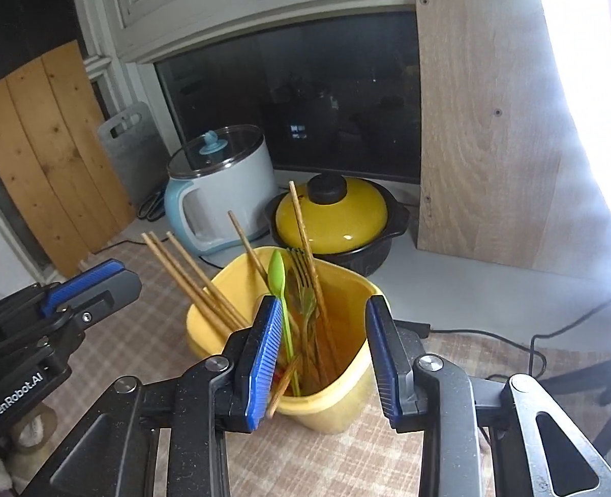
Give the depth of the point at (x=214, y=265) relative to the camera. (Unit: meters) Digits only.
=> 0.483
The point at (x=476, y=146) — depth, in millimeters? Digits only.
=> 301
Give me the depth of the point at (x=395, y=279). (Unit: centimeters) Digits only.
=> 39.8
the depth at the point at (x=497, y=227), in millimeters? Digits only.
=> 342
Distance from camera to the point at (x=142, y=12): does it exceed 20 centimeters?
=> yes
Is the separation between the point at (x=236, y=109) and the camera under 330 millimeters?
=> no
